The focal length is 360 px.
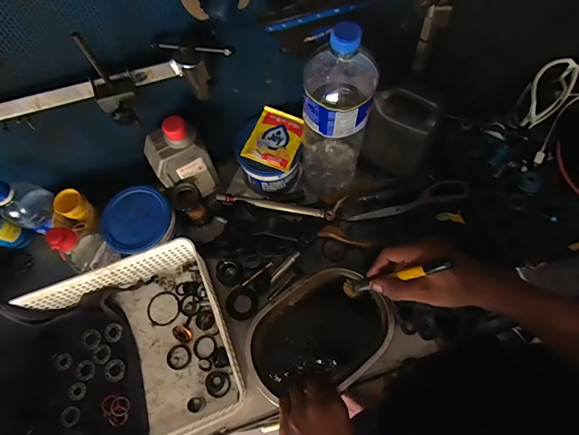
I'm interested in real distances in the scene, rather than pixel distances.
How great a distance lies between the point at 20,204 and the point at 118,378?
28.9 centimetres

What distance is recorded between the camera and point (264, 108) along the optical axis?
578 millimetres

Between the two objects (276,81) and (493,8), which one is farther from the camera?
(276,81)

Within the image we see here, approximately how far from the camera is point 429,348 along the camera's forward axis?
0.531m

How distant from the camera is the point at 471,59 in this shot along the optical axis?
1.705 ft

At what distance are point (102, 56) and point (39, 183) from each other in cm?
24.8

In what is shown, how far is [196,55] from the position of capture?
0.415 m

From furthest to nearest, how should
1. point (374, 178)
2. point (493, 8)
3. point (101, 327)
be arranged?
1. point (374, 178)
2. point (101, 327)
3. point (493, 8)

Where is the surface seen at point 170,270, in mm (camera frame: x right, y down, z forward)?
(-193, 86, 584)

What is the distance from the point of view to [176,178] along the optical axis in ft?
1.764

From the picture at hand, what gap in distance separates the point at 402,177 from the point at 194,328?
419 mm

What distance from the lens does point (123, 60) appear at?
0.414 m

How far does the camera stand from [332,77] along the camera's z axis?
487 millimetres

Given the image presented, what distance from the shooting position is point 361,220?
1.975 feet

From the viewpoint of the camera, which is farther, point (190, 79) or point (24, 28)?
point (190, 79)

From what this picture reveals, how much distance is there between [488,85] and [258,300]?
0.496 metres

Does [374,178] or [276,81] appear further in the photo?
[374,178]

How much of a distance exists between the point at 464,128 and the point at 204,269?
1.588 ft

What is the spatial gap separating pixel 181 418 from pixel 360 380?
0.256 m

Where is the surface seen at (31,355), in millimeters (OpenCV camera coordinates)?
(-386, 206, 539)

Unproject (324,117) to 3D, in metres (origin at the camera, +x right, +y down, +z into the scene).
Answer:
(0.042, -0.119, 0.433)

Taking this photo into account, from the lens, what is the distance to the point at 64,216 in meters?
0.541

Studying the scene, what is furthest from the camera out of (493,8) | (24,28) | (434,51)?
(434,51)
